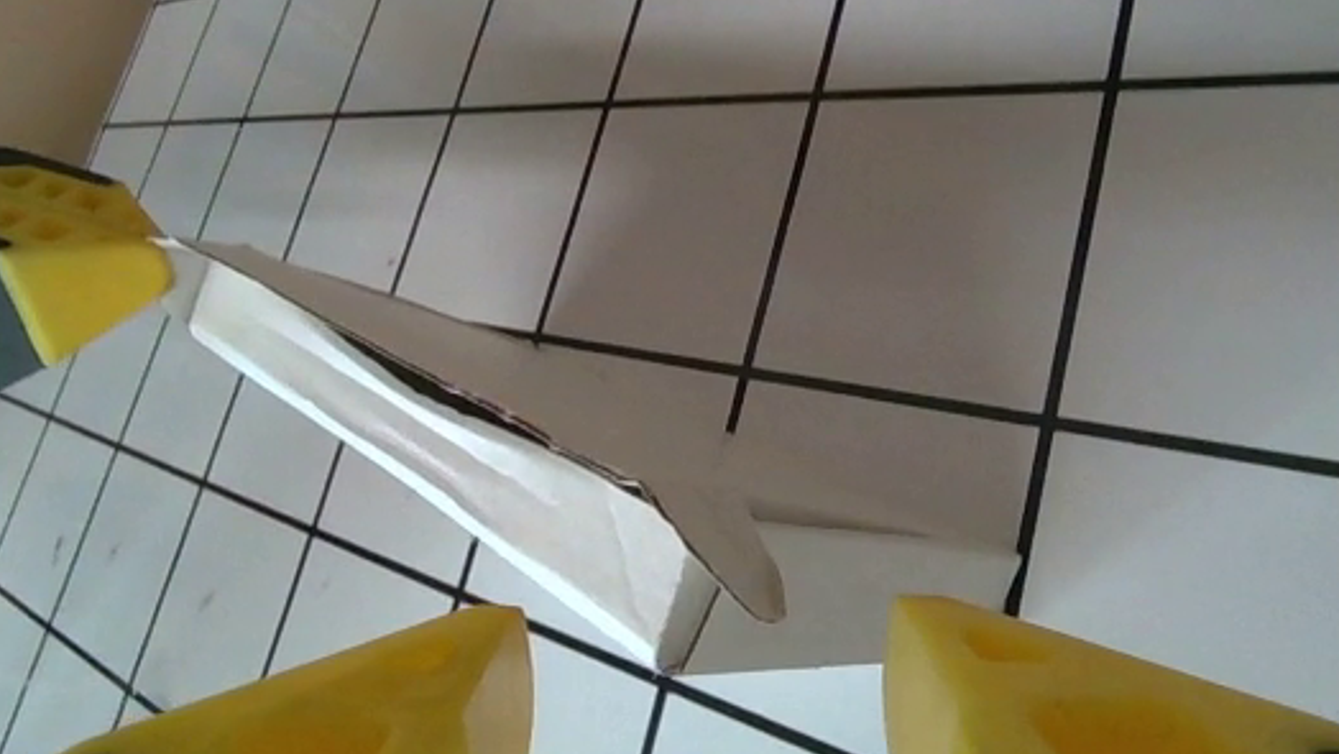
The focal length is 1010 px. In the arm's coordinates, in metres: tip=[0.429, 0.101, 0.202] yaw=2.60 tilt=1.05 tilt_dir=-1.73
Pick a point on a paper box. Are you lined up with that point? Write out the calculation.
Paper box: at (709, 553)
Going straight down, the gripper lands at: (1150, 735)
Error right in the image ≈ -0.032 m
Error up in the image ≈ 0.022 m
Image right, in the arm's axes = (cos(yaw), sin(yaw)) = (cos(2.60), sin(2.60)) = (-0.857, 0.516)
Image up, in the arm's axes = (-sin(yaw), cos(yaw)) = (-0.516, -0.857)
Move = error right × image right + error up × image up = -0.032 × (-0.857, 0.516) + 0.022 × (-0.516, -0.857) = (0.016, -0.035) m
New position = tip + move = (0.429, 0.101) + (0.016, -0.035) = (0.445, 0.066) m
Length of the move = √(0.016² + (-0.035)²) = 0.038 m
Lined up (within 0.02 m)? 0.038 ≥ 0.02, so no
